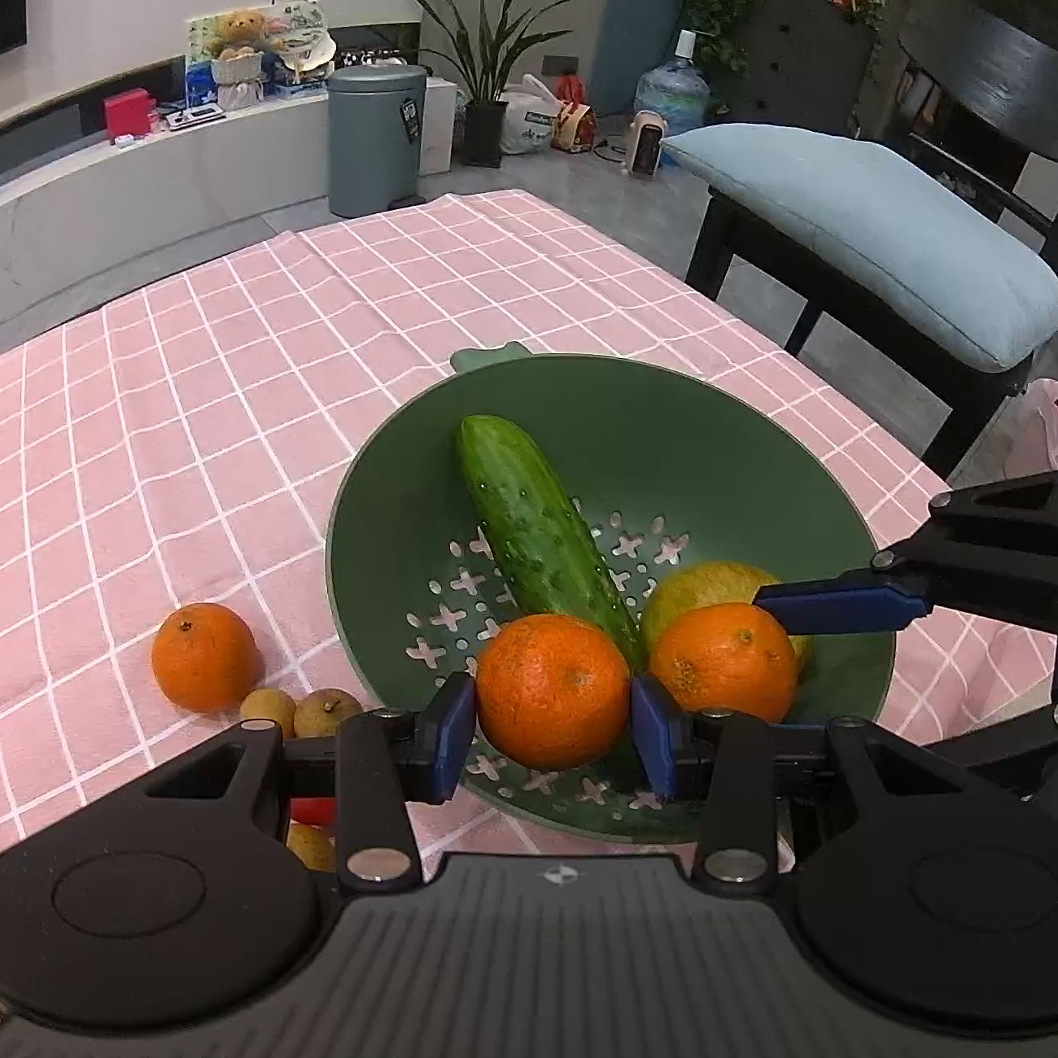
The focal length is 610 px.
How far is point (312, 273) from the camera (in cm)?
40.9
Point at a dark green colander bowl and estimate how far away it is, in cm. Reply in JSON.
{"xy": [676, 475], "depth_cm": 28.0}
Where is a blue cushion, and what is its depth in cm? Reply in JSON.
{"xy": [952, 273], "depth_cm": 42.2}
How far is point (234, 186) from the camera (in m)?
1.194
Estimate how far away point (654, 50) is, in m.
1.885
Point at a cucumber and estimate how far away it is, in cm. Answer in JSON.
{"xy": [549, 560], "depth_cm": 21.6}
